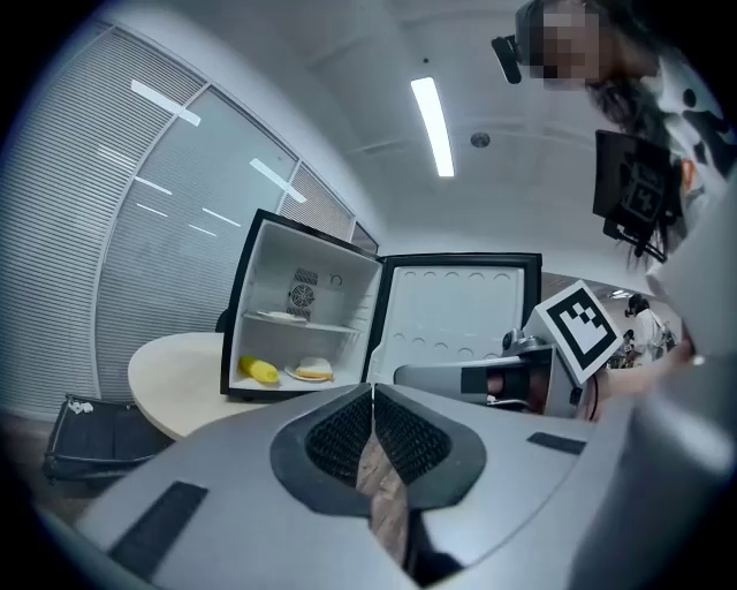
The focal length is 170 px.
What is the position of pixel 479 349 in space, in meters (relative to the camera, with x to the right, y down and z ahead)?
(0.243, 0.120, 0.340)

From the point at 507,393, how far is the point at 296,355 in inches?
25.21

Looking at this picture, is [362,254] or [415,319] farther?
[362,254]

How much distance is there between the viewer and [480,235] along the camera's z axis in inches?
92.61

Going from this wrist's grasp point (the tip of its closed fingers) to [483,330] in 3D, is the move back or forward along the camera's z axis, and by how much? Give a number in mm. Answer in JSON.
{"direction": "forward", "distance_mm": 234}

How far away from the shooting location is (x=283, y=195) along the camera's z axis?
1.382 metres

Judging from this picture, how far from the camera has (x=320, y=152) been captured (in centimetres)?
165.8

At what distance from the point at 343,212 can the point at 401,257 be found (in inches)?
77.95

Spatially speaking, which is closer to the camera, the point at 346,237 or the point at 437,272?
the point at 437,272

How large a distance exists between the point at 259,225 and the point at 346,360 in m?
0.507

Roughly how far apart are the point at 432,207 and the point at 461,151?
1049mm

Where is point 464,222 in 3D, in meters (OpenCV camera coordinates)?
(1.528, -1.180, 2.492)

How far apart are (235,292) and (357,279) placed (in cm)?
41.2

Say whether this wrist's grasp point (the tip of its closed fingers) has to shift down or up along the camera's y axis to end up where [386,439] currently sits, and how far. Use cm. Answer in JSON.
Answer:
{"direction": "down", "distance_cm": 3.4}

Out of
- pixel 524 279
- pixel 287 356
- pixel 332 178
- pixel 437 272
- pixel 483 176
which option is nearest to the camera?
pixel 524 279

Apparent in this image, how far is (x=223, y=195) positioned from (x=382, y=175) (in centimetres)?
261.1

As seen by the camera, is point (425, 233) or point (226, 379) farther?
point (425, 233)

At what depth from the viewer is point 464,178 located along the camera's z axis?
2.390m

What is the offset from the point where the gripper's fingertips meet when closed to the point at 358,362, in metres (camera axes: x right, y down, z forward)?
(-0.045, 0.164, 0.434)

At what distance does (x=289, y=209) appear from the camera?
1.469 m

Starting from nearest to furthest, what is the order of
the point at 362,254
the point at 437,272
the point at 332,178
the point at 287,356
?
the point at 437,272, the point at 362,254, the point at 287,356, the point at 332,178

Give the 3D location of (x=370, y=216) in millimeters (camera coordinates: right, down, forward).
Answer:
(2, -1294, 2668)

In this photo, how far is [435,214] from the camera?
2.745m

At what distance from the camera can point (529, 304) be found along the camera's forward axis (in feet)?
0.940

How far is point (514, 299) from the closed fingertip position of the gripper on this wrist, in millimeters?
364

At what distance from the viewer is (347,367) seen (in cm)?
59.4

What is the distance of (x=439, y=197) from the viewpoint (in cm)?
275.5
